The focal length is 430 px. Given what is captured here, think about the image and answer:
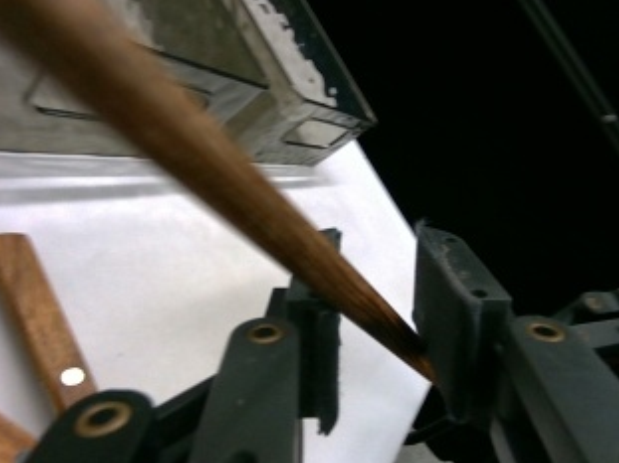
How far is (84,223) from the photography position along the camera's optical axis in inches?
8.10

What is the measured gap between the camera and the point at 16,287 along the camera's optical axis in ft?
0.517

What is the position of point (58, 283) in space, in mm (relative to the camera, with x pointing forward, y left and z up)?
(182, 101, -21)

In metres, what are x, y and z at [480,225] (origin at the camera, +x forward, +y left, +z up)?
(1.133, -0.463, 0.016)

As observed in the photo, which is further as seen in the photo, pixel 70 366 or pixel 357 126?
pixel 357 126

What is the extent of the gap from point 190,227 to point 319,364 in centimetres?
19.2

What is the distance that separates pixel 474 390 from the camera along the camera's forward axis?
0.255ft

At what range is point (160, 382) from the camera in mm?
192

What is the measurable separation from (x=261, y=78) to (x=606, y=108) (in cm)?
102.4

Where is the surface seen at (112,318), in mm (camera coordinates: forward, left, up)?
(191, 84, -38)

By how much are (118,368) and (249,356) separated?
140 mm

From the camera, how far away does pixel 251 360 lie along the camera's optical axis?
0.211ft

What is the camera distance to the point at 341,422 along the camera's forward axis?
0.268m

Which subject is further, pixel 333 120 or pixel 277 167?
pixel 277 167

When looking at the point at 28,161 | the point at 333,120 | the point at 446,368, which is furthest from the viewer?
the point at 333,120

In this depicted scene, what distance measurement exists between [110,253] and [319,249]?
17.1cm

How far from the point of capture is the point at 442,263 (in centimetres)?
8.6

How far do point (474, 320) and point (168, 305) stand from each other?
0.573 feet

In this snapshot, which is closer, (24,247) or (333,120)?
(24,247)

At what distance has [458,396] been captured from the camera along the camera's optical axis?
7.9 centimetres

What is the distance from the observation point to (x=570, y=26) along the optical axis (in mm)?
962

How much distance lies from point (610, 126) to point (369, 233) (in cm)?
84.8

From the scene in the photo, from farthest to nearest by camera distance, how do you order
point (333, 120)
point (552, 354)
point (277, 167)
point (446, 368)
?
1. point (277, 167)
2. point (333, 120)
3. point (446, 368)
4. point (552, 354)
